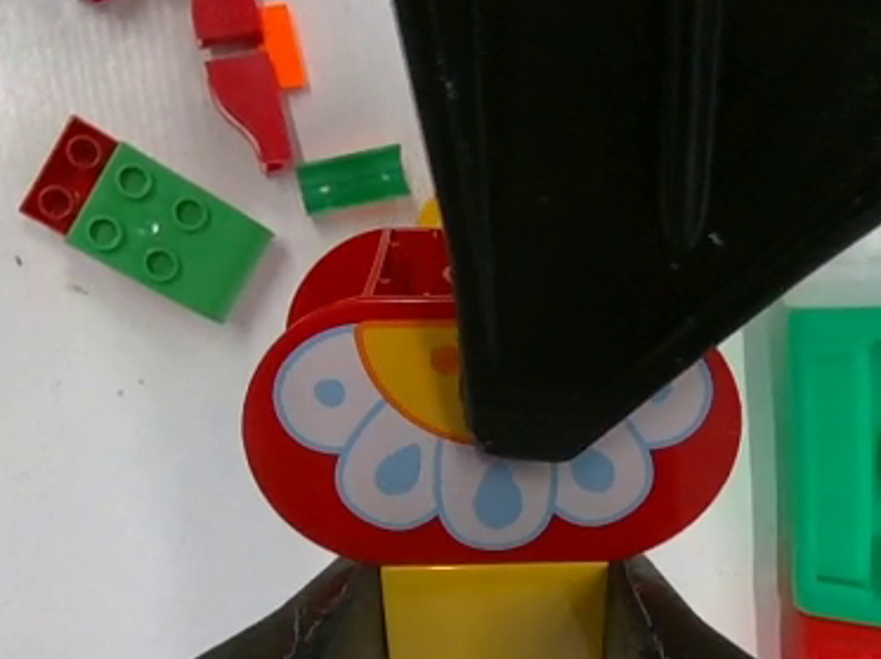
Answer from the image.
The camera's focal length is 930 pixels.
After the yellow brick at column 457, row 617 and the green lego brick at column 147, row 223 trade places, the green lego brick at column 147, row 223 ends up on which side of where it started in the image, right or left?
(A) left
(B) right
B
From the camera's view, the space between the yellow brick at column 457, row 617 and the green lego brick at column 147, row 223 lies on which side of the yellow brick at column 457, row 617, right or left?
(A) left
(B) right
A
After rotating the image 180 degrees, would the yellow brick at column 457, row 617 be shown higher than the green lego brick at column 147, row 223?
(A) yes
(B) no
A
